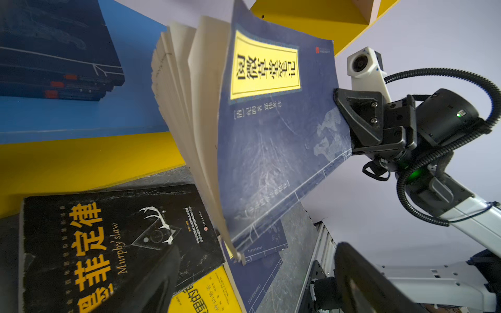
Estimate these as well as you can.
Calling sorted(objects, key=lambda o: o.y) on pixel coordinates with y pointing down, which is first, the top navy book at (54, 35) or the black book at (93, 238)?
the top navy book

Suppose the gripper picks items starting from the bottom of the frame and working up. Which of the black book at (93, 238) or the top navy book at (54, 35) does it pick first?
the black book

